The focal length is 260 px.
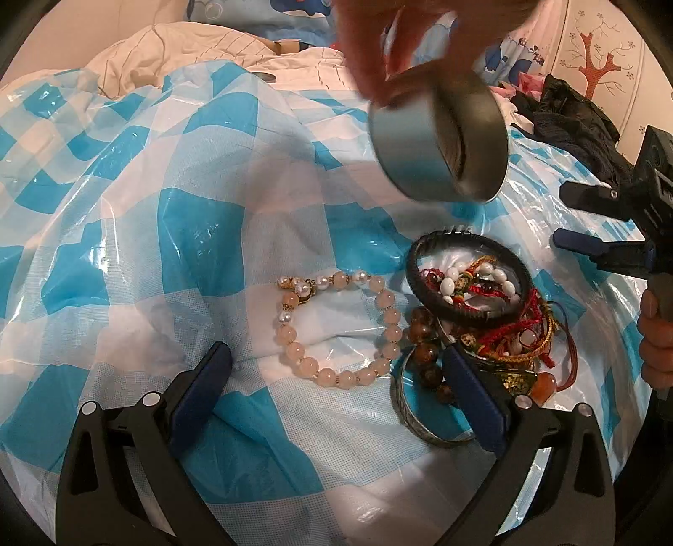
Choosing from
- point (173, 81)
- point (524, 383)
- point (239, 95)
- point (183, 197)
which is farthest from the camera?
point (173, 81)

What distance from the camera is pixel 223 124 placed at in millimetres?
143

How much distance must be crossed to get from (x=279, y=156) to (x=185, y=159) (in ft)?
0.227

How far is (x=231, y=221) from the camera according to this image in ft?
0.436

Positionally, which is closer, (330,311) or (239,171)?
(330,311)

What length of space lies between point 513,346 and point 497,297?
0.032 metres

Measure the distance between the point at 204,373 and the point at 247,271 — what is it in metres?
0.056

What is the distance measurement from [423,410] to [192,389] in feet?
0.294

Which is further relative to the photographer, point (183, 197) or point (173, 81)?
point (173, 81)

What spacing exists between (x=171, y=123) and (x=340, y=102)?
316mm

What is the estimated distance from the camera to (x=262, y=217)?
14.4cm

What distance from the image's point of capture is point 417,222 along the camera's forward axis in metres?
0.169

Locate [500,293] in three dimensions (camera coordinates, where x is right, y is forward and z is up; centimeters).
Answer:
(9.6, 12.8, -1.1)

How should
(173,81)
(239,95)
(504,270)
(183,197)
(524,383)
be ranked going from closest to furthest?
1. (524,383)
2. (183,197)
3. (504,270)
4. (239,95)
5. (173,81)

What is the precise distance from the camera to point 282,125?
0.181 metres

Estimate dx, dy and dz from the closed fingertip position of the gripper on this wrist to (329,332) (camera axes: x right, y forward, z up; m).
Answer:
(-0.002, -0.020, 0.010)

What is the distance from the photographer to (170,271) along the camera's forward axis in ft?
0.350

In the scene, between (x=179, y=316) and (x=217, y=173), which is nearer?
(x=179, y=316)

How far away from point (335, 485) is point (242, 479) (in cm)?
3.3

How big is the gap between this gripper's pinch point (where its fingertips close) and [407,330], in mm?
38

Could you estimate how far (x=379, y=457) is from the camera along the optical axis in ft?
0.253

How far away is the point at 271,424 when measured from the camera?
0.083 m

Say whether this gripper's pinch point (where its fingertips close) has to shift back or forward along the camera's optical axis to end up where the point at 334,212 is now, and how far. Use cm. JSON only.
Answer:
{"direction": "forward", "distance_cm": 3.3}

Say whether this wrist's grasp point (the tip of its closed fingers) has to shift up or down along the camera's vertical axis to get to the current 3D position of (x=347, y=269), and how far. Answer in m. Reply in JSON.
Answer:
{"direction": "up", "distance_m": 0.037}

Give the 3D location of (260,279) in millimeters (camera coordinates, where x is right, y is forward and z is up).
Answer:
(-35, 121, -2)

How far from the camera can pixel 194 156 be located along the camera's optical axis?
0.414 feet

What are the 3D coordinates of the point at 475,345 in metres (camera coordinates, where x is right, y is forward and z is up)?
(0.067, 0.108, -0.034)
